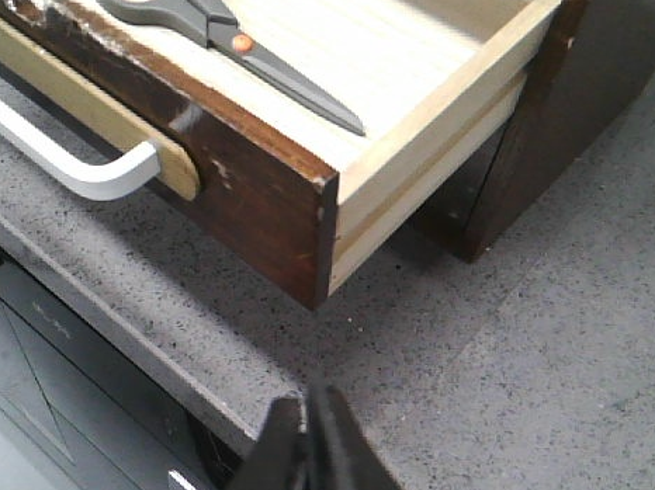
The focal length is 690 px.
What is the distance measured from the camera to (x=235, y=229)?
0.266m

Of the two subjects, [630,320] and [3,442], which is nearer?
[630,320]

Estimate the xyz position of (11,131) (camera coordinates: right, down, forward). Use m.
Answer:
(-0.124, -0.045, 0.270)

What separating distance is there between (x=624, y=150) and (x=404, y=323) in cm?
23.8

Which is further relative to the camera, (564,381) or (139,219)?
(139,219)

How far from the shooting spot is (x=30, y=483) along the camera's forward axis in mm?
1154

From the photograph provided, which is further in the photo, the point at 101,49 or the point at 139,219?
the point at 139,219

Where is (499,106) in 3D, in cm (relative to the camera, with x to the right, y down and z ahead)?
(7.9, -6.4, 32.3)

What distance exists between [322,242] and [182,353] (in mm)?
169

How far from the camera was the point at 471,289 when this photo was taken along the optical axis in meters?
0.421

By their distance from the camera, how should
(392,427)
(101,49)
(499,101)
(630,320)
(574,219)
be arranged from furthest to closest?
(574,219) > (630,320) > (392,427) > (499,101) > (101,49)

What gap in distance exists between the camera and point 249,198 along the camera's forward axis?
0.805ft

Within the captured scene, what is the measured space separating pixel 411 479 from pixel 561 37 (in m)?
0.217

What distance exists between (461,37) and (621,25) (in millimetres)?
80

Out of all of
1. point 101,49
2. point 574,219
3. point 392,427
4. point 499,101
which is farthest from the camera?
point 574,219

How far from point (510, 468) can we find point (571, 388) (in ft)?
0.206

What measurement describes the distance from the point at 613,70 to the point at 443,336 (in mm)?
184

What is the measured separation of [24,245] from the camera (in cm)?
41.2

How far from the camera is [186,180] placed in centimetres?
26.4

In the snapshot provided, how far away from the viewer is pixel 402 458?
34.9 cm

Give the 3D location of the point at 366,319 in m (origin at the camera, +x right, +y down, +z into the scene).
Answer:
(0.022, 0.043, 0.399)

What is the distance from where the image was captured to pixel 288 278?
0.262 meters

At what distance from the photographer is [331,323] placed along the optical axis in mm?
395
